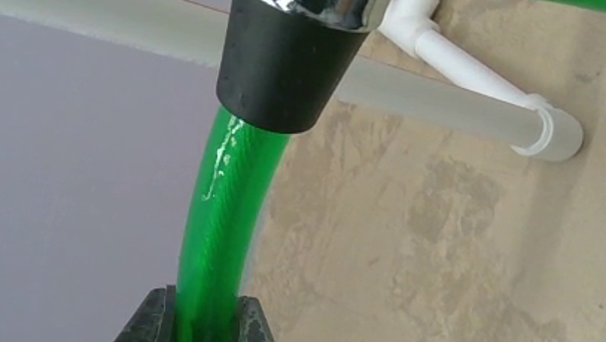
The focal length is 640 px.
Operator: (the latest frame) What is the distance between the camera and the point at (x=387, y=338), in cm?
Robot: 57.5 cm
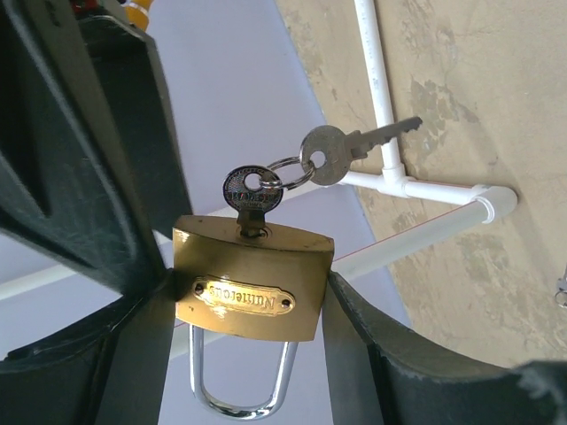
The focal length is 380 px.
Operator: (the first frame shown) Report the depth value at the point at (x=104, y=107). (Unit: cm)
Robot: 64.6 cm
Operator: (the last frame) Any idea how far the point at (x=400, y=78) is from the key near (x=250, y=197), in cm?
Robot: 49.7 cm
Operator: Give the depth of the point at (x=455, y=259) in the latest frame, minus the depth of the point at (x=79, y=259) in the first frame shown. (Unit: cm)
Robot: -9.1 cm
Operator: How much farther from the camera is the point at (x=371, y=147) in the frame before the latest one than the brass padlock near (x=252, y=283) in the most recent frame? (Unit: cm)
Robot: 49.3 cm
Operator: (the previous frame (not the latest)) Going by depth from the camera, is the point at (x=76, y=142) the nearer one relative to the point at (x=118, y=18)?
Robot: no
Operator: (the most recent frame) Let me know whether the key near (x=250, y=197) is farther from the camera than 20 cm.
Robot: no
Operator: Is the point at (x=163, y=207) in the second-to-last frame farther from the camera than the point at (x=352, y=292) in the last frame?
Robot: yes
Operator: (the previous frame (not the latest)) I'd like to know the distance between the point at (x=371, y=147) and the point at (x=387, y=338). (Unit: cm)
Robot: 17.9 cm
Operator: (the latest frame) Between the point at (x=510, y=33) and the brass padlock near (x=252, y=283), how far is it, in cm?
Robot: 40.6 cm
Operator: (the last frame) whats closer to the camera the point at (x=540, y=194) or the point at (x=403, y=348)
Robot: the point at (x=403, y=348)
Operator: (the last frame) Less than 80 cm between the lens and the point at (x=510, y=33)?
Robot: yes
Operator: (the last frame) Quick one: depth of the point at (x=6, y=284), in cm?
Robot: 60.5 cm
